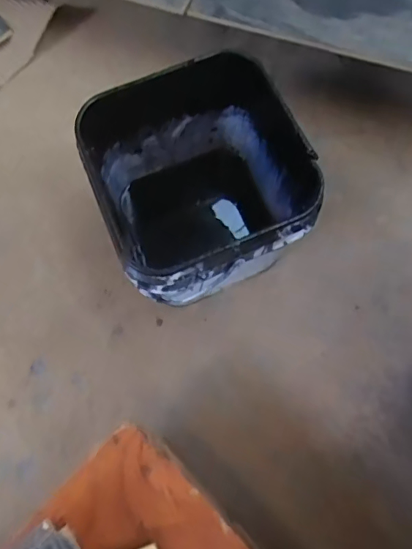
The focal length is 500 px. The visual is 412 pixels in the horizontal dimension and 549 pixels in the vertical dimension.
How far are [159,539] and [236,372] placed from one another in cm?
19.8

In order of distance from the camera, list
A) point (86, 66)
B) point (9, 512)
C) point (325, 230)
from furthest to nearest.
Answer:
point (86, 66) → point (325, 230) → point (9, 512)

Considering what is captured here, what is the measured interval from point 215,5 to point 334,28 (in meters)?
0.151

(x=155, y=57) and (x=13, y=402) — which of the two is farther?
(x=155, y=57)

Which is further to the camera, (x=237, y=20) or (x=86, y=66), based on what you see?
(x=86, y=66)

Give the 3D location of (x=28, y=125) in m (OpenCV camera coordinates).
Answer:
(-0.260, -0.218, 0.707)

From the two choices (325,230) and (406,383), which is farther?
(325,230)

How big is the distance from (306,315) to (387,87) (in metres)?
0.341

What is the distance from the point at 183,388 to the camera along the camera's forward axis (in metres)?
0.593

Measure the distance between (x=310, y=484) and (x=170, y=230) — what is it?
0.341m

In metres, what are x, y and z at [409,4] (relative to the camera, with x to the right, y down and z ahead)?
(0.257, -0.342, 0.607)

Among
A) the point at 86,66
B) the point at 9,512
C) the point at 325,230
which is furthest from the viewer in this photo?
the point at 86,66

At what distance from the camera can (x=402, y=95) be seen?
27.09 inches

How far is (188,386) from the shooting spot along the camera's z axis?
594 mm

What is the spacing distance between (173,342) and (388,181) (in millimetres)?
362

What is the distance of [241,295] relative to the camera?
0.623 metres

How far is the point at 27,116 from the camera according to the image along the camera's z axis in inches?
28.07

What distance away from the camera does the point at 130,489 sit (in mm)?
473

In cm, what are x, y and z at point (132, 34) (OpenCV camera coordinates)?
(-10.9, -35.4, 70.4)

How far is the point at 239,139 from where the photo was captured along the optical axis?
24.14 inches

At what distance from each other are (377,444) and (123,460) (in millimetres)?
293

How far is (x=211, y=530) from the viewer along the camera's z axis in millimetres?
468

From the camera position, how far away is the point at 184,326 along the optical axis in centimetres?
60.7
